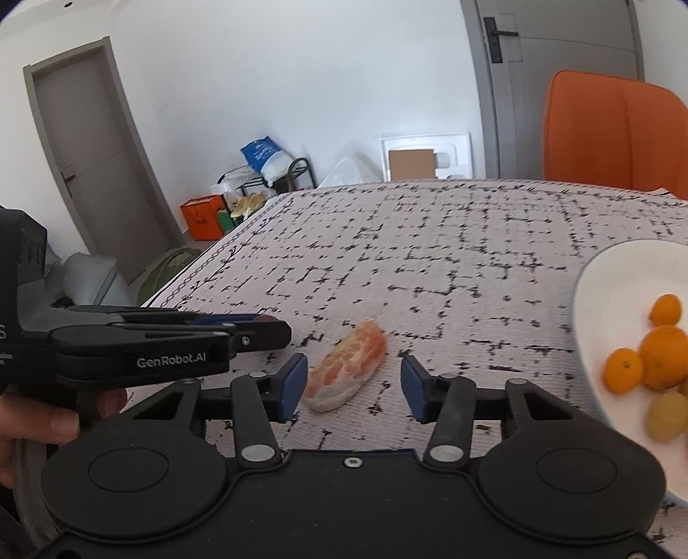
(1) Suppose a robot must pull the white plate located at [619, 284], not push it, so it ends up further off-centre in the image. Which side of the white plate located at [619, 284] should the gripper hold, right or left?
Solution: Right
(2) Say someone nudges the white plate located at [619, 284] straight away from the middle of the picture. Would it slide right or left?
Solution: Right
